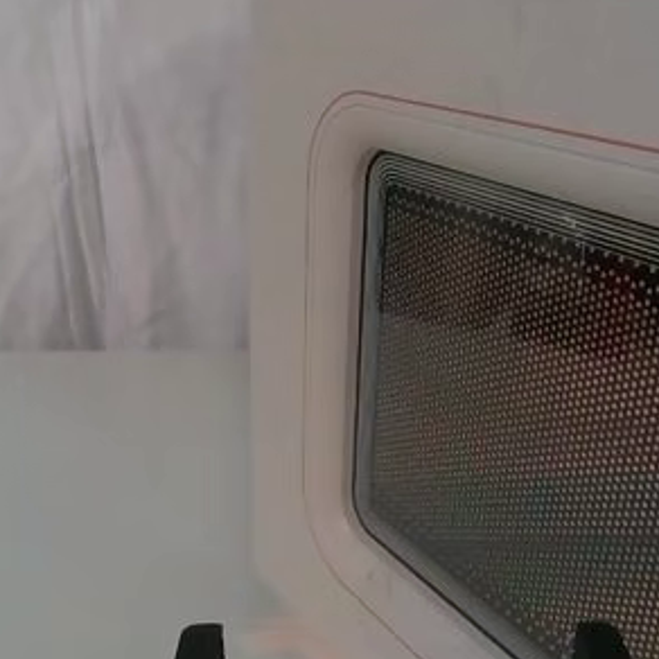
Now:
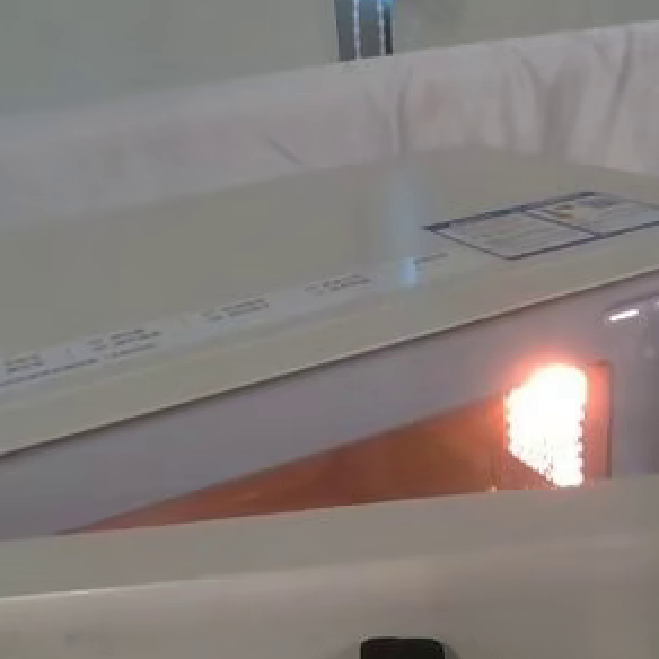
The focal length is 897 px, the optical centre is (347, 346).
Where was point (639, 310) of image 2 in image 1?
out of view
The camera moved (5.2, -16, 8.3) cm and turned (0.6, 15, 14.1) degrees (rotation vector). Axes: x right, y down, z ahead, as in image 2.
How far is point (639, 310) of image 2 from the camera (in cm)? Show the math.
In image 1: out of view, so can't triangulate
Depth by eye ≈ 31.4 cm
